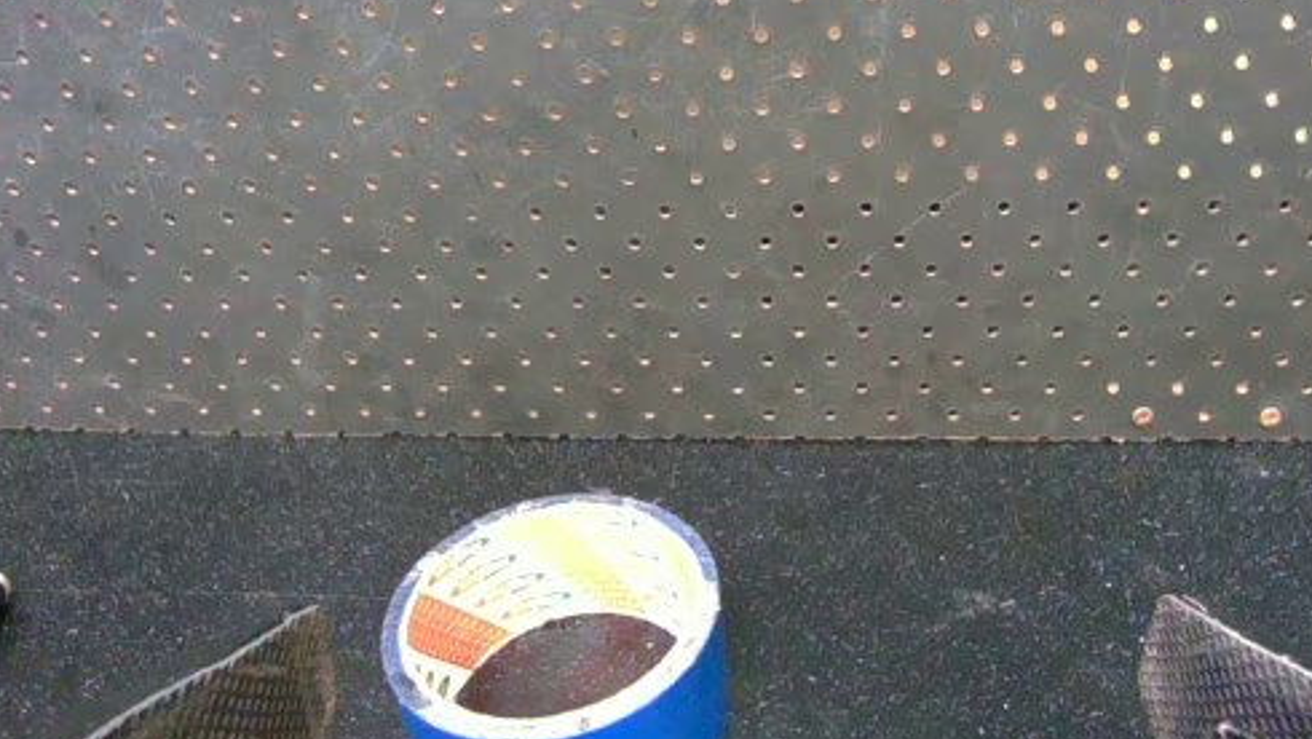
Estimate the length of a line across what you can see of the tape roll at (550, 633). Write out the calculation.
Real size ~ 8.8 cm
Edges: (384, 655), (721, 655)
Size in the image = 721 - 384 = 337 px
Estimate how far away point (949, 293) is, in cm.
34.1
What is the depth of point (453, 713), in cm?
21.3
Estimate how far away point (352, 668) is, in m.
0.28
